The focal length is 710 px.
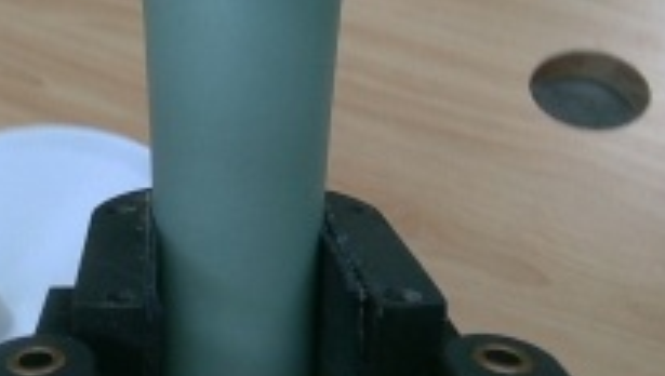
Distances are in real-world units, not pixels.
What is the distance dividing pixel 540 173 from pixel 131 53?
0.211 meters

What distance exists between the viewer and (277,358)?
0.298 ft

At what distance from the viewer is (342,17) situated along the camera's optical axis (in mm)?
386

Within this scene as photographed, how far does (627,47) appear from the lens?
37.0 cm

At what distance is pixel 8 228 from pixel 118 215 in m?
0.230

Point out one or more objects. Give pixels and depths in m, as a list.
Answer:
- grey-green handle (241,134): 0.081 m

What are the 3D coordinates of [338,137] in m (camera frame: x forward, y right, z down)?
(0.337, 0.002, -0.023)

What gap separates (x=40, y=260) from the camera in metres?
0.282

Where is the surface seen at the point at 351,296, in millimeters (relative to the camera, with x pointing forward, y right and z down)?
(81, 2, 12)

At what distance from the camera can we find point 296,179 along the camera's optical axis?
3.39 inches

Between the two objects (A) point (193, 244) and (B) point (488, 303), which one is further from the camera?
(B) point (488, 303)

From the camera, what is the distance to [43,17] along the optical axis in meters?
0.390

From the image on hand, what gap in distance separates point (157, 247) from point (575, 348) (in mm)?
223

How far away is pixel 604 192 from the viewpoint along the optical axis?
0.319 metres

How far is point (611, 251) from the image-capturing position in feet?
0.992

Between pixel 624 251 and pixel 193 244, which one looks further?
pixel 624 251

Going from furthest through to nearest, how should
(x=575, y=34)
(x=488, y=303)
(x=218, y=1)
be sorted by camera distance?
(x=575, y=34), (x=488, y=303), (x=218, y=1)

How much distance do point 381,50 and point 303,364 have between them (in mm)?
293
